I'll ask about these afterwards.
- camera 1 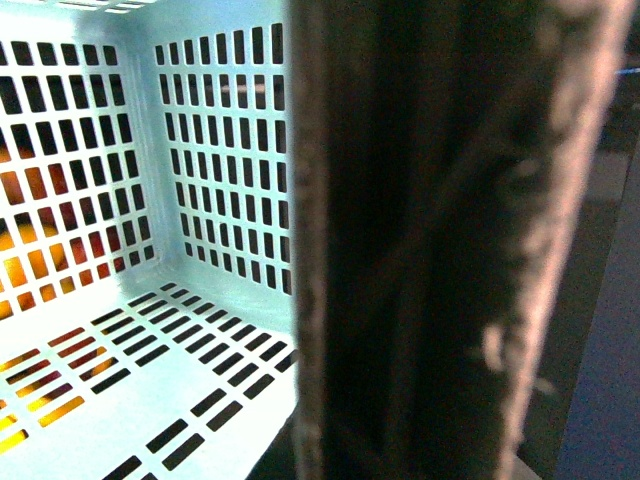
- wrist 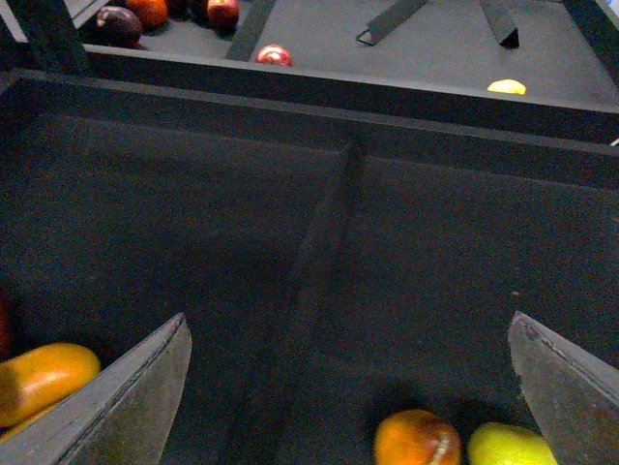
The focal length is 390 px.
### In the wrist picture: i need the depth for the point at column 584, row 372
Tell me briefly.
About 7.6cm.

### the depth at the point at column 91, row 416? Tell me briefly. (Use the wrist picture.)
Roughly 6.5cm.

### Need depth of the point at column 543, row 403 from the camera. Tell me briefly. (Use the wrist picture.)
About 8.7cm.

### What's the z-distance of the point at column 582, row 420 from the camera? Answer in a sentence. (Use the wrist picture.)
That's 7.6cm.

